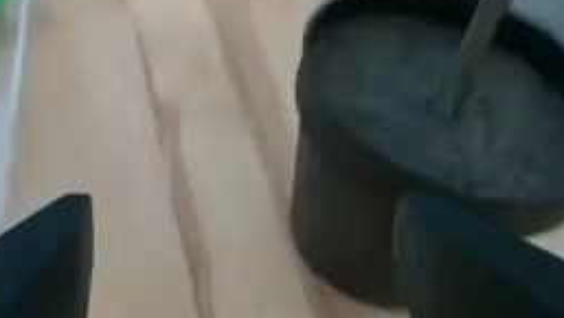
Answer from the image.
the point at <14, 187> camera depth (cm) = 30
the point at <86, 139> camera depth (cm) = 33
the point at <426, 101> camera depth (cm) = 28
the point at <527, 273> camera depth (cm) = 8
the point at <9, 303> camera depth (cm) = 7
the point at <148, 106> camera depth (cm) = 36
